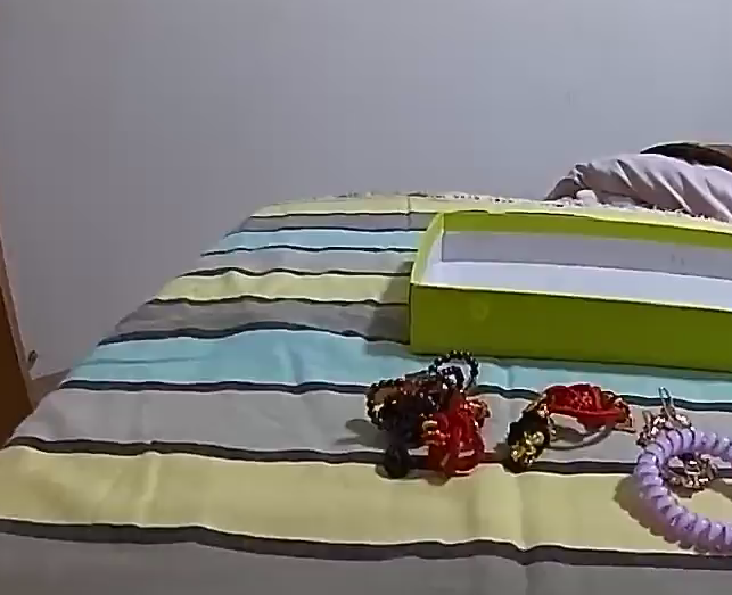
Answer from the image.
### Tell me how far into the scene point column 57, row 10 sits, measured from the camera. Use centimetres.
118.1 centimetres

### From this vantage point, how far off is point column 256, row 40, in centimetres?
132.9 centimetres

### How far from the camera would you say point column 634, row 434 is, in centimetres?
26.0 centimetres

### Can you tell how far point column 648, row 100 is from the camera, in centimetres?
163.4 centimetres

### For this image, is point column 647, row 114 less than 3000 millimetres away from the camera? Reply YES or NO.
YES

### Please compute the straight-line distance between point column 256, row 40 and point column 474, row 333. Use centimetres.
117.4 centimetres

